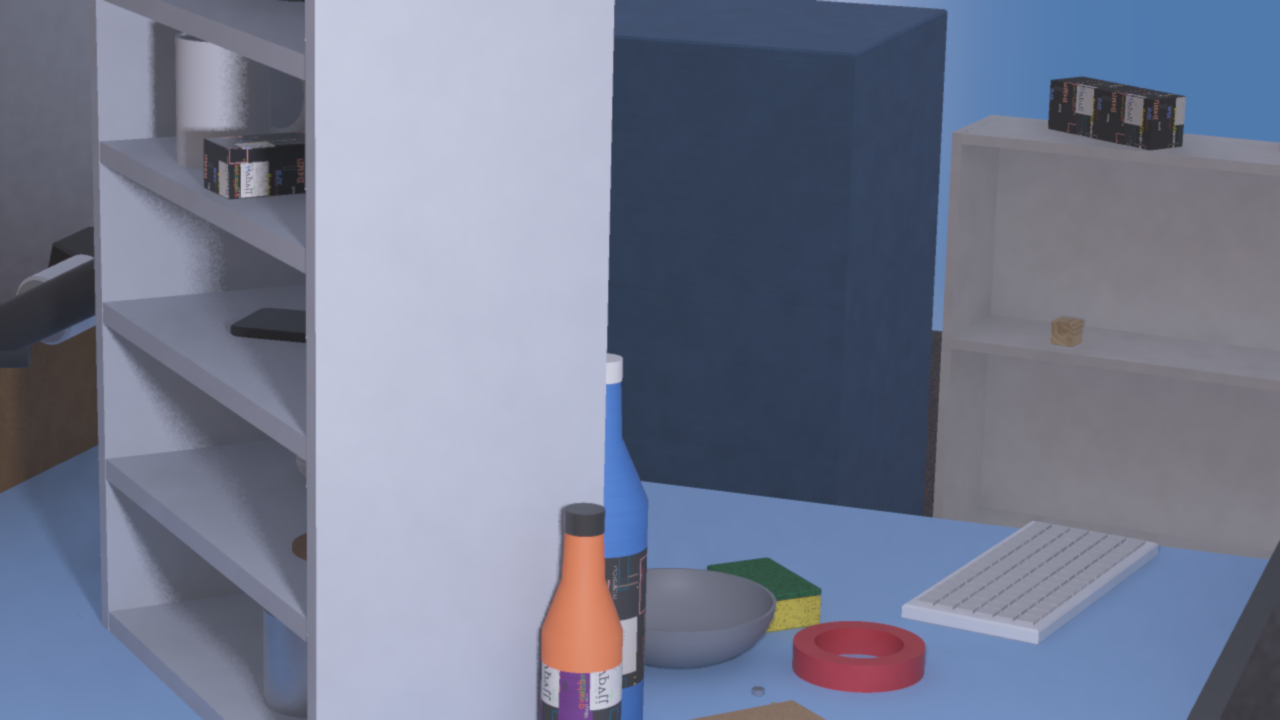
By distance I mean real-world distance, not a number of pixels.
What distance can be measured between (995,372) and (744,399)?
0.57 metres

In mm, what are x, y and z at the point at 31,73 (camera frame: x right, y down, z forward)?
(-1322, -622, 6580)

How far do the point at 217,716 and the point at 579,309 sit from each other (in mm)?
461

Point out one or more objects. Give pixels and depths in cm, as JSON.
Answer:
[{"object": "keyboard", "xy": [1031, 582], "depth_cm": 274.9}, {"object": "bowl", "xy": [704, 610], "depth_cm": 264.6}]

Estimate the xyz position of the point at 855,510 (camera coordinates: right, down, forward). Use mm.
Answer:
(214, 150, 3011)

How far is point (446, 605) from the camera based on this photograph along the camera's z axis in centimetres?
221.8

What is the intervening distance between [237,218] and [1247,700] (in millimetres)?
808

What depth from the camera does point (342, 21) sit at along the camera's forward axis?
2074 millimetres

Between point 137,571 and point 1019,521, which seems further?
point 1019,521

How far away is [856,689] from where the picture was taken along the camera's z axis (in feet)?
8.23

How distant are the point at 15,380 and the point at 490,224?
0.99 m

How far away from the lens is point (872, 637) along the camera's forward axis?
2.60 m

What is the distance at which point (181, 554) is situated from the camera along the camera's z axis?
8.626 ft

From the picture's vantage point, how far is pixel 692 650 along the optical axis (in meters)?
2.51

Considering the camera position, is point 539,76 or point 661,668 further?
point 661,668

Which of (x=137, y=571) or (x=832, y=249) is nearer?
(x=137, y=571)

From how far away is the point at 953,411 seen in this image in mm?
4427

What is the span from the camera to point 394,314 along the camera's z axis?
2.14 metres
